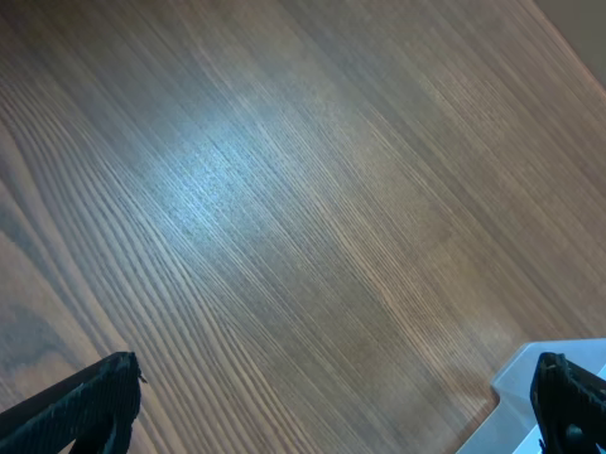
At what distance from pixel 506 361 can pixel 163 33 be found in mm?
455

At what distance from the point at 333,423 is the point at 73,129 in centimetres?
34.1

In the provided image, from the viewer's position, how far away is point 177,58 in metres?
0.400

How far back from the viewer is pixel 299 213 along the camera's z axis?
382mm

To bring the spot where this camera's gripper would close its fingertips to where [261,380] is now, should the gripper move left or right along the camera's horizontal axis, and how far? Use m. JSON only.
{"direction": "left", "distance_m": 0.042}

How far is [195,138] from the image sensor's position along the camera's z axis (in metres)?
0.385

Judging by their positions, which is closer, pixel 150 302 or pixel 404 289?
pixel 150 302

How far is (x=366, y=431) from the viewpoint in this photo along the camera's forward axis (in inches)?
13.76

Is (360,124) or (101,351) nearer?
(101,351)

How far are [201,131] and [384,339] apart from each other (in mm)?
254

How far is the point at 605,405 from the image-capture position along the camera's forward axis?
65 millimetres

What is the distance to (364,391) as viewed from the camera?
1.168 ft

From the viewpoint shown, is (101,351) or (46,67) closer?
(101,351)

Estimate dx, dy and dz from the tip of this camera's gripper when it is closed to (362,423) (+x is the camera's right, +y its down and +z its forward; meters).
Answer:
(0.045, 0.136, 0.256)

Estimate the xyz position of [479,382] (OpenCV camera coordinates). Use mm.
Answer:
(165, 146, 368)

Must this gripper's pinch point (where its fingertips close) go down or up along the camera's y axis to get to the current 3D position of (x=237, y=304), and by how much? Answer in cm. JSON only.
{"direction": "down", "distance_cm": 3.3}

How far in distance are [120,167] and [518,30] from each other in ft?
1.494

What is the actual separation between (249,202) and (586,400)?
329mm

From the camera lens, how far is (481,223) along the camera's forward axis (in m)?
0.401

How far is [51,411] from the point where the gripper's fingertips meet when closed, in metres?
0.055

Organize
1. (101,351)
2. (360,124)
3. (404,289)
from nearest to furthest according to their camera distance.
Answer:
(101,351) → (404,289) → (360,124)

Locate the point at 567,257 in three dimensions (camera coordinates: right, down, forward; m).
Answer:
(0.277, 0.032, 0.404)

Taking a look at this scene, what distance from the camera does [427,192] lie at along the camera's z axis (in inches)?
15.80

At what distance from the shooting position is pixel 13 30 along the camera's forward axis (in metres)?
0.387

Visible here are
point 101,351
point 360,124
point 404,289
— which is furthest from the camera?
point 360,124

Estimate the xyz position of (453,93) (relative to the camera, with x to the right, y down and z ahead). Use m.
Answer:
(0.163, -0.144, 0.429)

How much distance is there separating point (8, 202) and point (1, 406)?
0.159 m
